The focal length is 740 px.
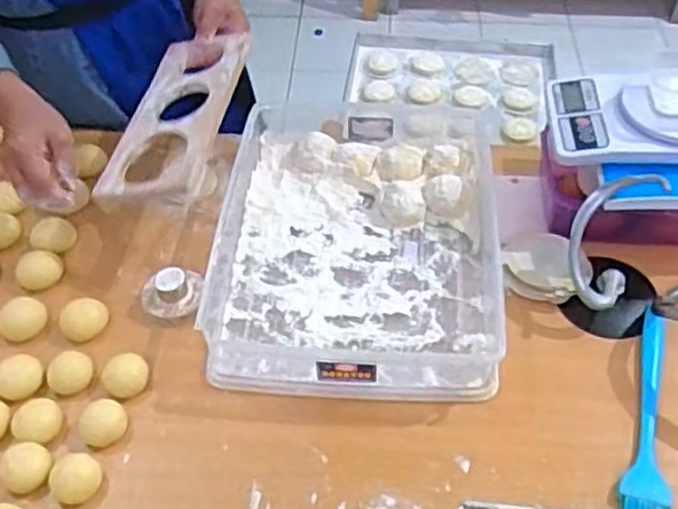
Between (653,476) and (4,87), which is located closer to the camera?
(653,476)

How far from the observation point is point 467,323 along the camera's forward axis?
2.414 feet

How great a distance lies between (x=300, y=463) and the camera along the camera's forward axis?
647mm

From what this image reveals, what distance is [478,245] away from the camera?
797 mm

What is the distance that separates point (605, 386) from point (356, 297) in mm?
254

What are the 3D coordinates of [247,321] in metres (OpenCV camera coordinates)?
(-0.091, 0.067, 0.742)

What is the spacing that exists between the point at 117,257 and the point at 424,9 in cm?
179.1

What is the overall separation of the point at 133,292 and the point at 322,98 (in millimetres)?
1457

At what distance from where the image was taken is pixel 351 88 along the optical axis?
1.41 m

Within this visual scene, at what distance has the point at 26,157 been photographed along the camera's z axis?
719mm

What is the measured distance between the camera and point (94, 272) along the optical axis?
2.605 ft

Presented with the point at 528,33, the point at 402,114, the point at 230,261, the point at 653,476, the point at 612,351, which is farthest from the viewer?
the point at 528,33

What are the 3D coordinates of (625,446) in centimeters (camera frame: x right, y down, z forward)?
(25.2, 16.9, 64.2)

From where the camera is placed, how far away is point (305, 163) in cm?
86.5

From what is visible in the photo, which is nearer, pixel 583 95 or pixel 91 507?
pixel 91 507

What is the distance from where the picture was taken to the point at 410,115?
1286 mm

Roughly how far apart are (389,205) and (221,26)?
302 mm

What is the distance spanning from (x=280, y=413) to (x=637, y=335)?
1.169 ft

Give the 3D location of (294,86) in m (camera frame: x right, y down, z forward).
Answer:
(-0.127, -0.486, 2.147)

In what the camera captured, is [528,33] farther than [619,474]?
Yes

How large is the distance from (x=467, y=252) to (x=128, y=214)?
0.38 meters

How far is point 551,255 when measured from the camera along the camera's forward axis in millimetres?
773

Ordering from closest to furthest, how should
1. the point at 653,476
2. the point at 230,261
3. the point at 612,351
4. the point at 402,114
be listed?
1. the point at 653,476
2. the point at 612,351
3. the point at 230,261
4. the point at 402,114
